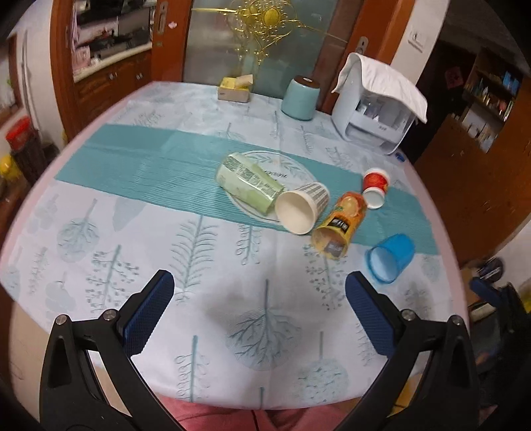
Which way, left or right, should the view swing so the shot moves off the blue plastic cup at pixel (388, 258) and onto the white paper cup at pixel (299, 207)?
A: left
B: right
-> A
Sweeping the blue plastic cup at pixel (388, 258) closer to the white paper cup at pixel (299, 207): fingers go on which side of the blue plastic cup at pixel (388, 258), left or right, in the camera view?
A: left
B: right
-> B
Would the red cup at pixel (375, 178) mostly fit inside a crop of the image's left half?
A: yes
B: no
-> B
